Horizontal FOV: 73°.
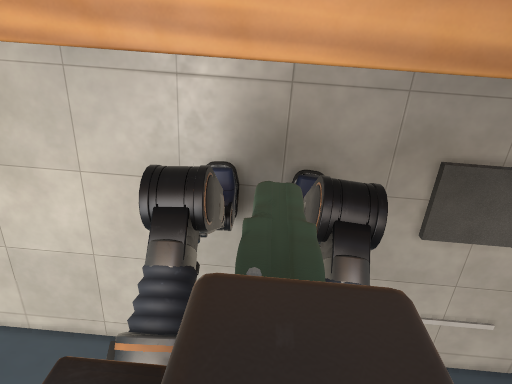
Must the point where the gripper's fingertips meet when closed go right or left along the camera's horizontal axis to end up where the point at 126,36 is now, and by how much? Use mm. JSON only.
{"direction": "left", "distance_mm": 76}

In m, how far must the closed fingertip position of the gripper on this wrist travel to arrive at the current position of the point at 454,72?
0.109

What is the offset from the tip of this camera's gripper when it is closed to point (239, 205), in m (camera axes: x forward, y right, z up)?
(0.878, -0.060, -0.038)

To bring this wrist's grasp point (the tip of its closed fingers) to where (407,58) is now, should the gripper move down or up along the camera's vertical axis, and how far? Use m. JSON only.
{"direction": "up", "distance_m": 0.069}

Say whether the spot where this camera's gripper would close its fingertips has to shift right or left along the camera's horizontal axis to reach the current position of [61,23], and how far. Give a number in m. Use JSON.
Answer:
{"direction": "left", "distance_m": 0.108}

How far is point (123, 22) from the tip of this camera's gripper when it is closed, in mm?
116

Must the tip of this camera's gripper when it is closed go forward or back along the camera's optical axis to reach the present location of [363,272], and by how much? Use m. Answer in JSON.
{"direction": "forward", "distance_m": 0.327}

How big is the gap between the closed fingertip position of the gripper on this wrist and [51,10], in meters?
0.145

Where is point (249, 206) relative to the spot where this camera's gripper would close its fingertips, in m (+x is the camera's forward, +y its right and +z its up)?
(0.877, -0.030, -0.041)

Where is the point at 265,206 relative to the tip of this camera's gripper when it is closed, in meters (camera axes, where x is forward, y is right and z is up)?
(-0.029, -0.007, -0.003)

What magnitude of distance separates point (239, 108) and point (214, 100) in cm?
6.9

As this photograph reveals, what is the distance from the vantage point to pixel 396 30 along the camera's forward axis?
0.167 meters

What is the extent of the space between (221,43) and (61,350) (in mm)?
1420

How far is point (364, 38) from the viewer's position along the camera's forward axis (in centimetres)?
16.9

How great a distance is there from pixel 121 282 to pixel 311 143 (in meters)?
0.803

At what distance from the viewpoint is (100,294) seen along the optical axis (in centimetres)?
122.7

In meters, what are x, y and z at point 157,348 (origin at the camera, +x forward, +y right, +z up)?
(0.439, -0.125, -0.199)

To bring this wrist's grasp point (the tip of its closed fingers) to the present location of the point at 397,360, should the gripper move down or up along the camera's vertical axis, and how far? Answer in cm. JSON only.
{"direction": "down", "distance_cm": 1.6}

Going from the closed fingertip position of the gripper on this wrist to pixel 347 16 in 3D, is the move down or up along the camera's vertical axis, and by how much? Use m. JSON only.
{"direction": "up", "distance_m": 0.087}

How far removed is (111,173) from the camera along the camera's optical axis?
1025mm
